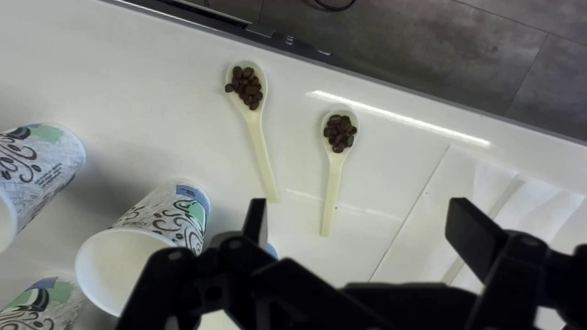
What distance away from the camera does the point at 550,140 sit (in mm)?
331

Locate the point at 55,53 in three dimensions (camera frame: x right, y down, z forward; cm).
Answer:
(-21.0, -10.0, 29.5)

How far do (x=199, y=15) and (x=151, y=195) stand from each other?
184 millimetres

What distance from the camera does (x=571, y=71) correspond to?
1.170 m

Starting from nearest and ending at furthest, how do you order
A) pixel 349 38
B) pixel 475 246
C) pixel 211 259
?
pixel 211 259
pixel 475 246
pixel 349 38

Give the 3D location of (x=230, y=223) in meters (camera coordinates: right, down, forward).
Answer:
(-0.071, 0.062, 0.369)

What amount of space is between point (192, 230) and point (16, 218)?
119 mm

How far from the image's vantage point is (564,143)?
332 millimetres

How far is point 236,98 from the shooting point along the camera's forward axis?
307 millimetres

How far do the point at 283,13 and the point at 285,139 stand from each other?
88.8 centimetres

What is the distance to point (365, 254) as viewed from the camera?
0.387 meters

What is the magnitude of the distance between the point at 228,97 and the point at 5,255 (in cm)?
32.4

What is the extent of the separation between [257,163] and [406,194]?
15.9cm

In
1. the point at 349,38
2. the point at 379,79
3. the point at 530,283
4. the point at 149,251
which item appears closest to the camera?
the point at 530,283

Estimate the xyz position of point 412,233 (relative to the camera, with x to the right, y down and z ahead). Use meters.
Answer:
(0.130, 0.074, 0.376)

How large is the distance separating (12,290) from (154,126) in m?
0.290

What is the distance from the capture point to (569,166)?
0.342 m

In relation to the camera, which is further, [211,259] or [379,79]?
[379,79]

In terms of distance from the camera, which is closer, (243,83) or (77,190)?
(243,83)

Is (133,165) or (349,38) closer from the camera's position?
(133,165)

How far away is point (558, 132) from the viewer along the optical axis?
4.162 ft

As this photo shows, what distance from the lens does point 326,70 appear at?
304 mm

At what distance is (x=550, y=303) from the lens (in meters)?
0.115
